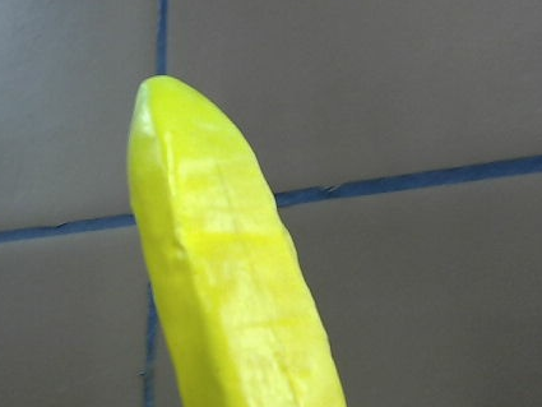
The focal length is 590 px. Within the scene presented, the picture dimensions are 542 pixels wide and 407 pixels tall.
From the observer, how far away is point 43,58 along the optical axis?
52.1 cm

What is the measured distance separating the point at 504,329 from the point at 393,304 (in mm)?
59

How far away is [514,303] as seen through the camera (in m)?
0.32

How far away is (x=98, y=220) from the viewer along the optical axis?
0.45 meters

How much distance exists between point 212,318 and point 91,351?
0.32 metres

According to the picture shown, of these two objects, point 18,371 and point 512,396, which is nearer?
point 512,396

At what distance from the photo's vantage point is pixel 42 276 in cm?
45.1

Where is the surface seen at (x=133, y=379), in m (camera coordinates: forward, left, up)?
(0.395, 0.094, -0.120)

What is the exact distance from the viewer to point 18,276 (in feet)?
1.51

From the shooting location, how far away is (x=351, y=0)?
0.41m

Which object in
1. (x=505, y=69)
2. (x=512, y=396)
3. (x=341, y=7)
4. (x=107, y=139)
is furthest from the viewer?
(x=107, y=139)

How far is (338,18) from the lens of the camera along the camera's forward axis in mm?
413

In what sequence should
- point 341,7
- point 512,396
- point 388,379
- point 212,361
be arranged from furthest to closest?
1. point 341,7
2. point 388,379
3. point 512,396
4. point 212,361

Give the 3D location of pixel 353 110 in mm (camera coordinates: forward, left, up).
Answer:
(389, -54, 61)

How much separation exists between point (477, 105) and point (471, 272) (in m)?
0.10

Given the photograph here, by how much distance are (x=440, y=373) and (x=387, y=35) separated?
21.5 cm

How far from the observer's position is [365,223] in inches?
14.36

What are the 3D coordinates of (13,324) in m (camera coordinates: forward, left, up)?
(0.449, 0.202, -0.095)

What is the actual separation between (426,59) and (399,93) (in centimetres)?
2.7

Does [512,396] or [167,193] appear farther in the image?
[512,396]

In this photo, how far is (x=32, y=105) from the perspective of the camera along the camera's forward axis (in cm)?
51.0

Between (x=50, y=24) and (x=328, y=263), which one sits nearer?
(x=328, y=263)

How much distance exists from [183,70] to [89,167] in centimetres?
10.7
